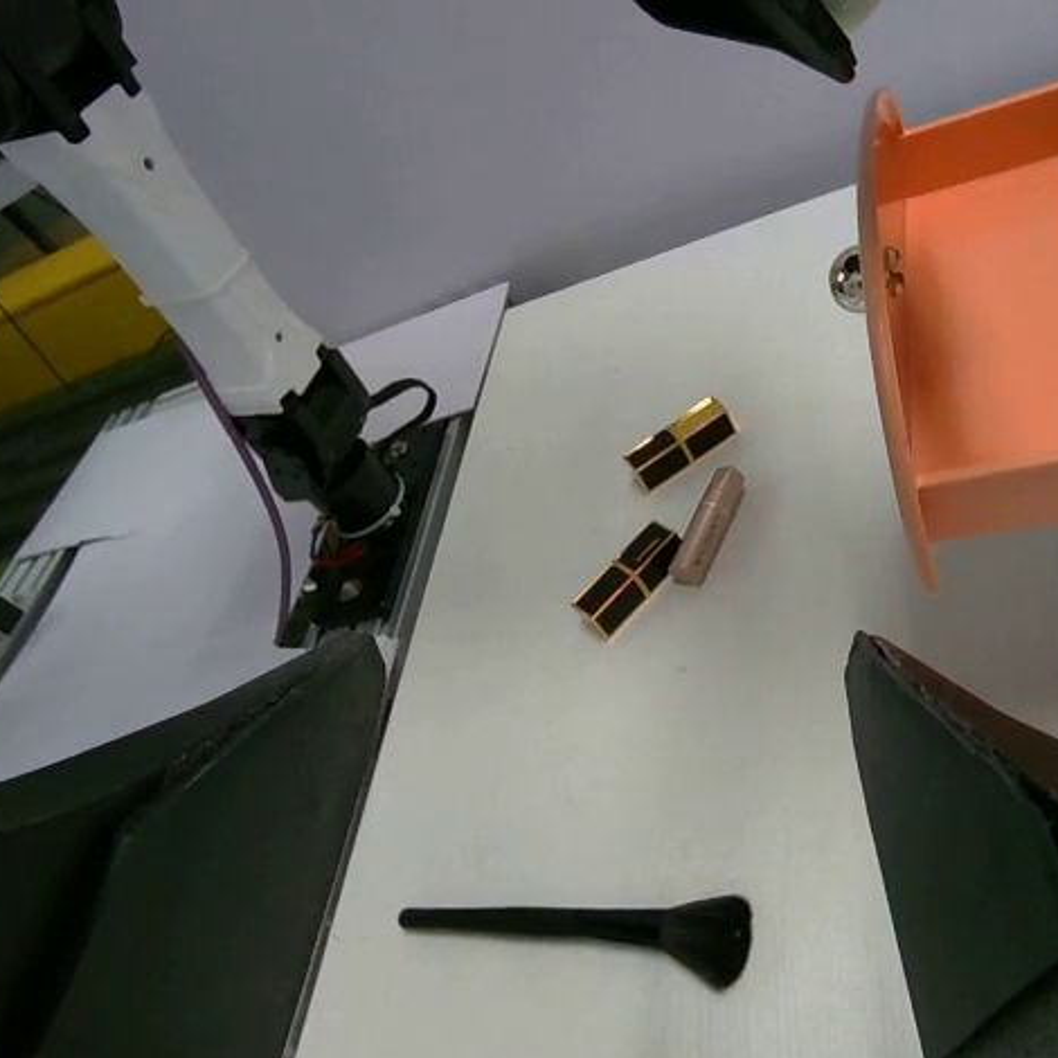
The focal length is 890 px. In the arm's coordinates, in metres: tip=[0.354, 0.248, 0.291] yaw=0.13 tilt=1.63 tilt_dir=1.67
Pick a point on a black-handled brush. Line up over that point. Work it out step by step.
Black-handled brush: pixel (703, 933)
Going straight down, the gripper lands at: (899, 1050)
Offset right in the image ≈ -0.075 m
Offset up in the image ≈ 0.052 m
Image right, in the arm's axes = (cos(yaw), sin(yaw)) = (cos(0.13), sin(0.13)) = (0.992, 0.130)
Image up, in the arm's axes = (-sin(yaw), cos(yaw)) = (-0.130, 0.992)
Move = offset right × image right + offset up × image up = -0.075 × (0.992, 0.130) + 0.052 × (-0.130, 0.992) = (-0.081, 0.042) m
New position = tip + move = (0.354, 0.248) + (-0.081, 0.042) = (0.273, 0.290) m
Length of the move = √((-0.081)² + 0.042²) = 0.091 m
Lined up to begin with (within 0.02 m)? 0.091 ≥ 0.02, so no
